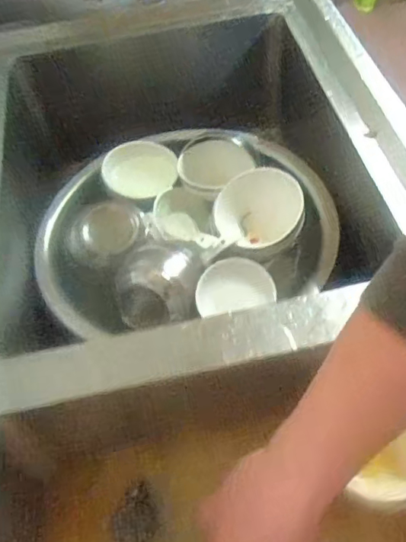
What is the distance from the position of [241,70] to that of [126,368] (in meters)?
0.61

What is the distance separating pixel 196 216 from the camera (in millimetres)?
734

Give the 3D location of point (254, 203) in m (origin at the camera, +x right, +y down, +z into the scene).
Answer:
(0.066, -0.086, 0.665)

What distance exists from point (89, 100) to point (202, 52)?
20.1 centimetres

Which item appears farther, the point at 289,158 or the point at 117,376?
the point at 289,158

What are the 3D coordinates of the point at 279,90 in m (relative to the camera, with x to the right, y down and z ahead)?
(0.136, -0.319, 0.914)

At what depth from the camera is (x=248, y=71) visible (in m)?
0.88

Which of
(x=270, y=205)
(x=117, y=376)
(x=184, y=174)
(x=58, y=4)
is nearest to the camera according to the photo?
(x=117, y=376)

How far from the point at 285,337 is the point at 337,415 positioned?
0.11 metres

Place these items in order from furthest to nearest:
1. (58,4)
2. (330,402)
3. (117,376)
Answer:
(58,4) → (117,376) → (330,402)

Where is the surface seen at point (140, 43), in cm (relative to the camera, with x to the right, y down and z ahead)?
(-9.5, -34.6, 79.6)

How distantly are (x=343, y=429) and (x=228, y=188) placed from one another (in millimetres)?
379

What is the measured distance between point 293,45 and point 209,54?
142mm

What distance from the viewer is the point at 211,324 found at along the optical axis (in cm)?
46.8

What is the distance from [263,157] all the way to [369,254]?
28.3 centimetres

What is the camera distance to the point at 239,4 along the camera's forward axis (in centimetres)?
80.4

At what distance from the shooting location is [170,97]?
0.90 meters

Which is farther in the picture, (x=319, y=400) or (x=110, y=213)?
(x=110, y=213)

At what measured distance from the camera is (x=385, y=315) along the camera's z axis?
35.6 cm

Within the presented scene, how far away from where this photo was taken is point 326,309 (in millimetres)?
470

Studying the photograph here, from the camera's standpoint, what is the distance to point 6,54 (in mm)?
779

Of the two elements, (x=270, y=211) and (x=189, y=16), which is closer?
(x=270, y=211)

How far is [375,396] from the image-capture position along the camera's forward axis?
13.95 inches
